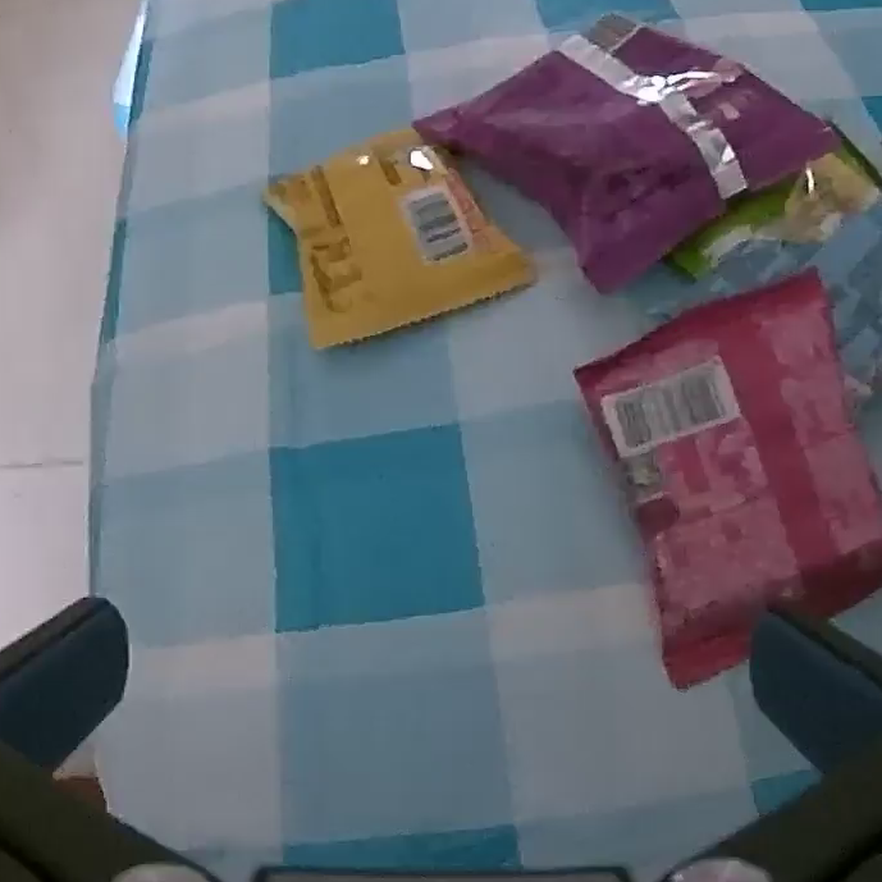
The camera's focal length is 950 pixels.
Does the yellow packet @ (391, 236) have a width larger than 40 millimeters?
yes
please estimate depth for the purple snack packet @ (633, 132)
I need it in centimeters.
27.2
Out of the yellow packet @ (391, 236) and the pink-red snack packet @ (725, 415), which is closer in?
pink-red snack packet
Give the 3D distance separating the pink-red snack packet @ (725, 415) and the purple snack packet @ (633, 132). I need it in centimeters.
9.2
